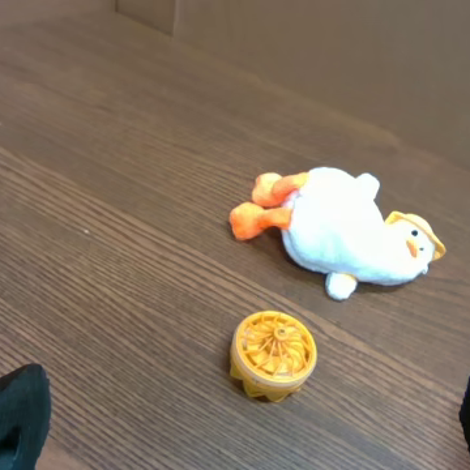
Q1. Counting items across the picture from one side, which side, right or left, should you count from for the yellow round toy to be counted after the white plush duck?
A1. right

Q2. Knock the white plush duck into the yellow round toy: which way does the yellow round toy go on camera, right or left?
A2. left

